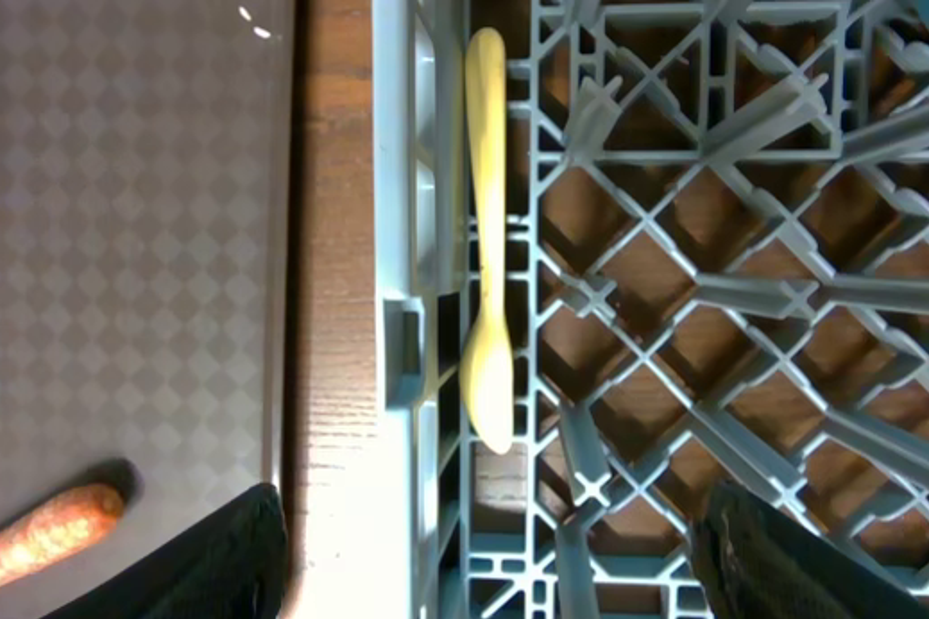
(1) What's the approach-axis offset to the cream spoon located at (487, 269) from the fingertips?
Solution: 5.4 in.
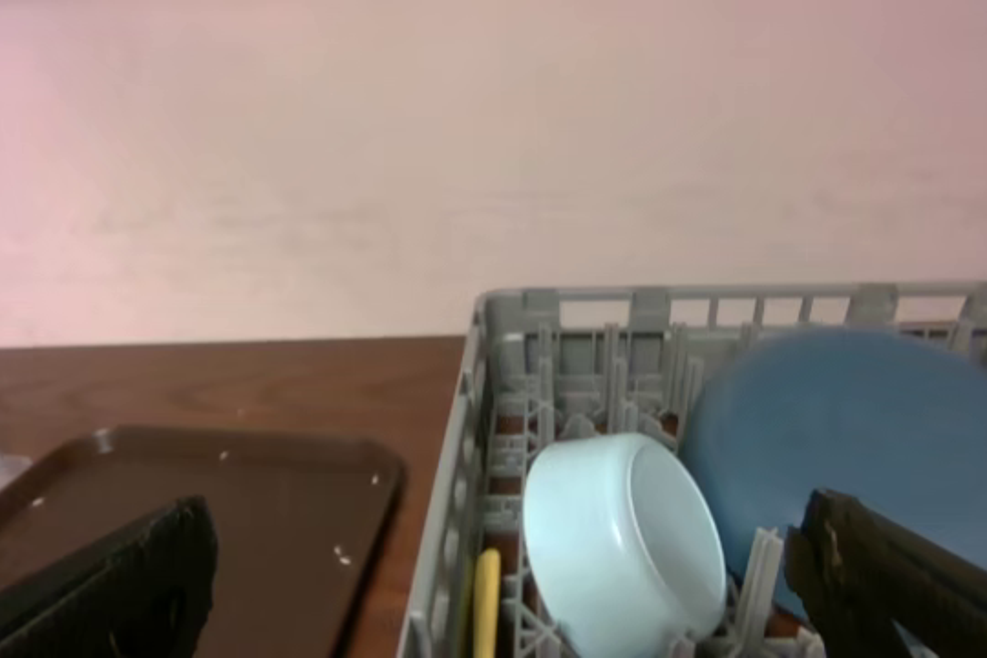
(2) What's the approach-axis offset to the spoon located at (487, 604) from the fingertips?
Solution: 6.3 in.
